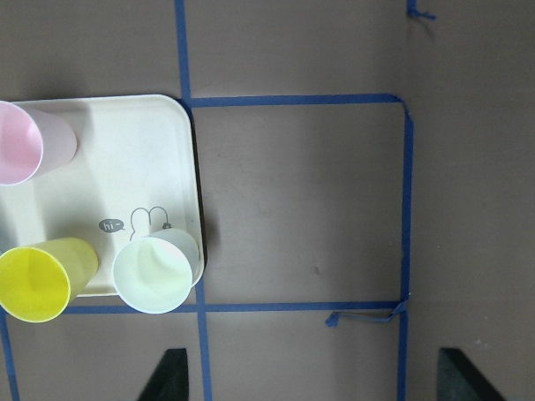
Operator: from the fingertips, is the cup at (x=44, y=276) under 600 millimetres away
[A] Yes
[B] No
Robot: [A] Yes
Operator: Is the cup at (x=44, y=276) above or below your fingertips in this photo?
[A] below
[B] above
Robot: [B] above
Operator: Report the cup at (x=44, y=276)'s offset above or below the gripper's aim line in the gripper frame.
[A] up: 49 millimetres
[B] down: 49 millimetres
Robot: [B] down: 49 millimetres
